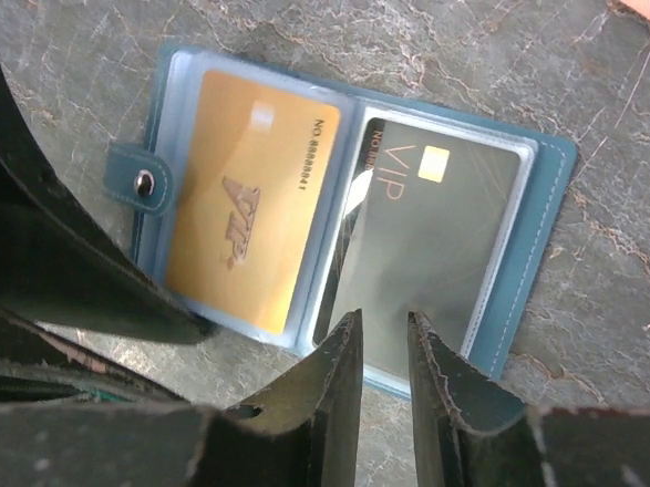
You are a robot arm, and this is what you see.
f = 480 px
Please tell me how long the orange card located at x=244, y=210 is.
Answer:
85 mm.
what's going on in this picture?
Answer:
a gripper is pointed at an open teal card holder with a gold card and a dark grey card in its clear sleeves, lying on a grey marbled surface.
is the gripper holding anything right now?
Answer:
it doesn't look like it's holding anything, there's just a gap between its fingertips.
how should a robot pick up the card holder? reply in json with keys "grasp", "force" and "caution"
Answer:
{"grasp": "pinch the stitched outer edge", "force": "gentle but firm", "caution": "it's lying open and flexible, so keep it level so it doesn't flop or let the cards slide out"}
